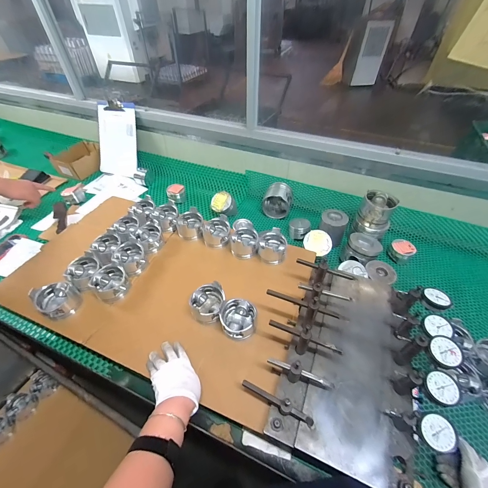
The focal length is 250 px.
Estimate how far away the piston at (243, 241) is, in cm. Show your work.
Endpoints: (244, 227), (244, 259)
Physical size: about 10.2 cm
Apparent size = 259 - 227 = 32 px
Distance = focal length * physical size / apparent size = 250 * 10.2 / 32 = 79.7 cm
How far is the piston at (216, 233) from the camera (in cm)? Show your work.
Endpoints: (220, 215), (220, 248)
Physical size: about 10.8 cm
Apparent size = 248 - 215 = 33 px
Distance = focal length * physical size / apparent size = 250 * 10.8 / 33 = 81.8 cm
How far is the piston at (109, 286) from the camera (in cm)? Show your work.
Endpoints: (92, 292), (127, 275)
Physical size: about 10.5 cm
Apparent size = sqrt((127 - 92)^2 + (292 - 275)^2) = 39 px
Distance = focal length * physical size / apparent size = 250 * 10.5 / 39 = 67.3 cm
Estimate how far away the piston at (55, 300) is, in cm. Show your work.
Endpoints: (29, 297), (81, 297)
Physical size: about 13.4 cm
Apparent size = 81 - 29 = 52 px
Distance = focal length * physical size / apparent size = 250 * 13.4 / 52 = 64.4 cm
